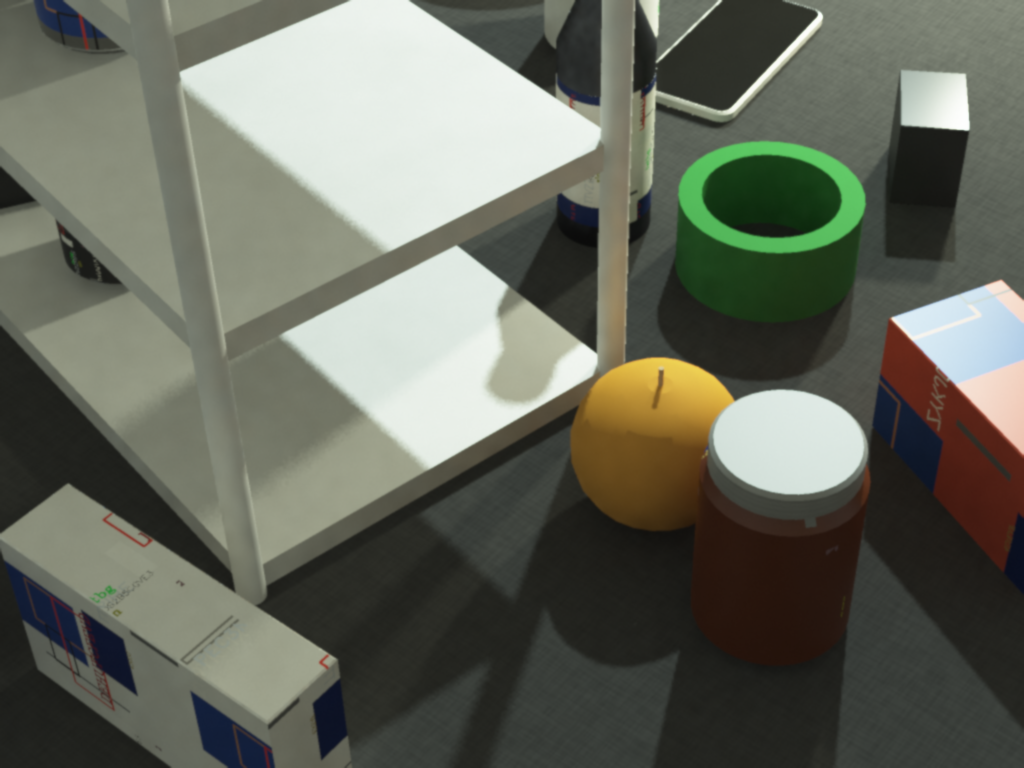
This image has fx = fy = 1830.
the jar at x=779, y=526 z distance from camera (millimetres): 755
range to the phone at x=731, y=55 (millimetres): 1173
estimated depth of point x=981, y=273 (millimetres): 1019
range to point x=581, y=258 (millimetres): 1036
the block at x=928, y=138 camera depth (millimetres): 1034
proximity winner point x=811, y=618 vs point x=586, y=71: point x=811, y=618
